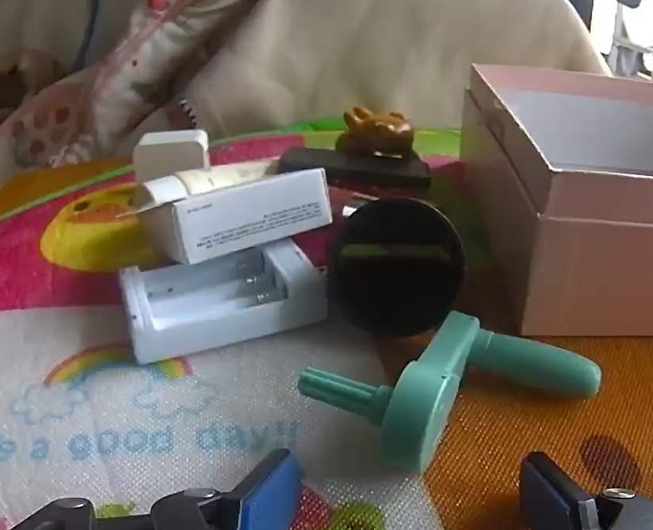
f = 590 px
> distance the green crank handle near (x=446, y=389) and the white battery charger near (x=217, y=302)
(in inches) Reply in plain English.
Straight-line distance, the green crank handle near (x=446, y=389) to the white battery charger near (x=217, y=302): 4.3 inches.
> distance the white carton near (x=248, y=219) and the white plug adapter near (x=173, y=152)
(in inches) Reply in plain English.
Straight-line distance, the white carton near (x=248, y=219) to the white plug adapter near (x=173, y=152): 4.9 inches.
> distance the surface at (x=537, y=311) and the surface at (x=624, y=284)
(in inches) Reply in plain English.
Straight-line distance, the surface at (x=537, y=311) to the surface at (x=624, y=284): 1.4 inches.
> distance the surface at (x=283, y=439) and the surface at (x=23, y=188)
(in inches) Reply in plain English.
Straight-line distance, the surface at (x=283, y=439) to the surface at (x=23, y=188): 13.5 inches.
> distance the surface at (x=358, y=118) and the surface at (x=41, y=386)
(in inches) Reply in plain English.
Straight-line distance, the surface at (x=358, y=118) to the surface at (x=41, y=386): 9.6 inches.
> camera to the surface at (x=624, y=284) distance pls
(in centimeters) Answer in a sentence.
The camera is separated from the surface at (x=624, y=284) by 20.1 centimeters.
